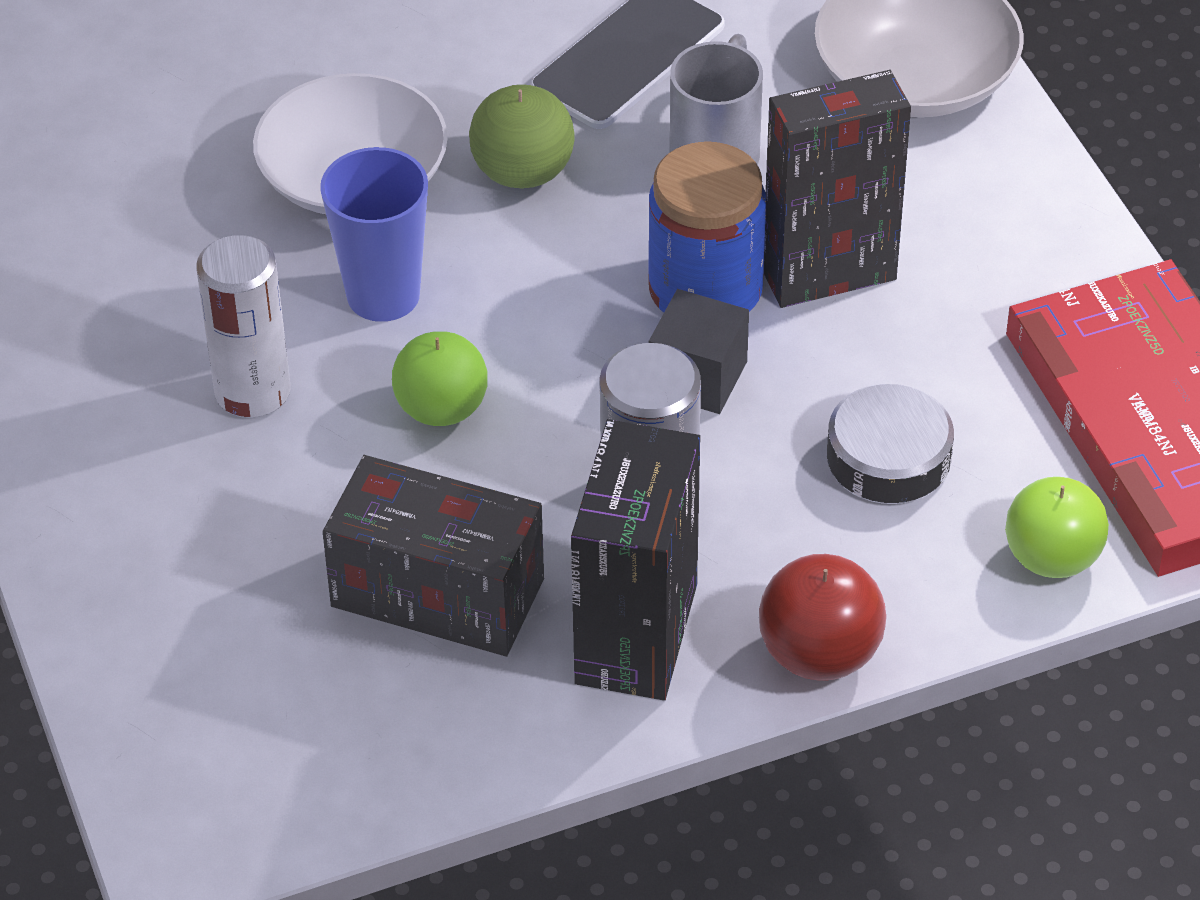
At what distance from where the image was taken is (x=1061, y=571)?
2.193 m

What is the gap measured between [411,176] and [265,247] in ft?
0.473

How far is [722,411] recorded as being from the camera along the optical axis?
2321 mm

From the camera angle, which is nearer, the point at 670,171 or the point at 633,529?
the point at 633,529

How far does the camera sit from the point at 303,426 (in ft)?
7.598

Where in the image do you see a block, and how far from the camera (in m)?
(707, 342), 2.291 m

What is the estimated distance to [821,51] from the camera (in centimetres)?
249.7

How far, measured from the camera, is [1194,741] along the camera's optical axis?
2.933 meters

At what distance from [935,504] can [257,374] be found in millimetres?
469

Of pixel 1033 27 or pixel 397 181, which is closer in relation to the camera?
pixel 397 181

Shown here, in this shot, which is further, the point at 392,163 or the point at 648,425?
the point at 392,163

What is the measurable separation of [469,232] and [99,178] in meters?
0.281

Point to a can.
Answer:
[890, 443]

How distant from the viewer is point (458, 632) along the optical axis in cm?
218.1

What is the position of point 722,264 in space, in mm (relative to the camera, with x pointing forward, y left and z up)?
(2320, -85, 129)

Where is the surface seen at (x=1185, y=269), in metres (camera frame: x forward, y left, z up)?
(3.307, -0.578, 0.178)

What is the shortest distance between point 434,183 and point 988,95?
41.5 centimetres

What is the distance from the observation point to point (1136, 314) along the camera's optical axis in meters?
2.336

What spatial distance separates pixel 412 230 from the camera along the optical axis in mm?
2314
